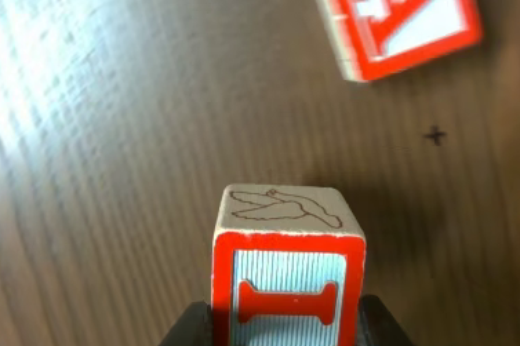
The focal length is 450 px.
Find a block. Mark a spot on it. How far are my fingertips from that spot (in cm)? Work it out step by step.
Where the fingertips would meet: pixel (274, 335), depth ≈ 9.5 cm
Block: pixel (287, 240), depth ≈ 8.6 cm
Ahead = object depth − fingertip depth = 8.6 − 9.5 = -0.9 cm
Right of the fingertips ≈ 0.2 cm
Down from the fingertips ≈ -2.2 cm
Straight-line distance = √(ahead² + right² + down²) = √((-0.9)² + 0.2² + (-2.2)²) = 2.4 cm
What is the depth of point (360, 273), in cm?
8.8
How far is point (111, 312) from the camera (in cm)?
15.9
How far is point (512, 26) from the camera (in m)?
0.13
